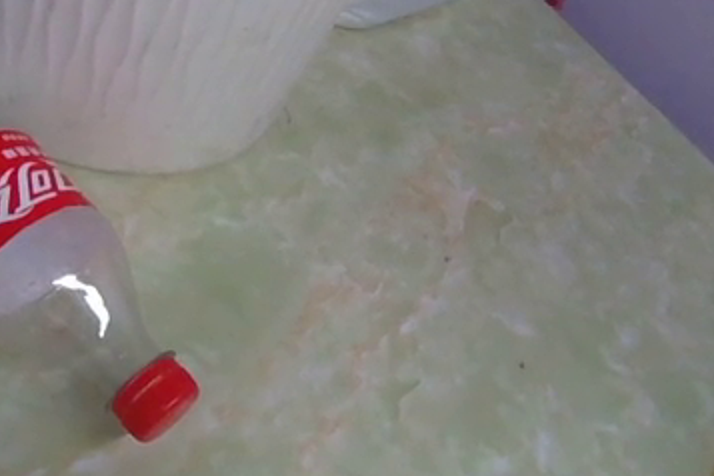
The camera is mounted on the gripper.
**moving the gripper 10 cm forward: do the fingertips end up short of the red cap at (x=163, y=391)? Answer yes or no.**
Yes.

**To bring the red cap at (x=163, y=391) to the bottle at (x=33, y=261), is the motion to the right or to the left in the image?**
Left.

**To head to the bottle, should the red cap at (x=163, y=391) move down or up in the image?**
Up.

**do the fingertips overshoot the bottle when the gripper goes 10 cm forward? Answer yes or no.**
No.

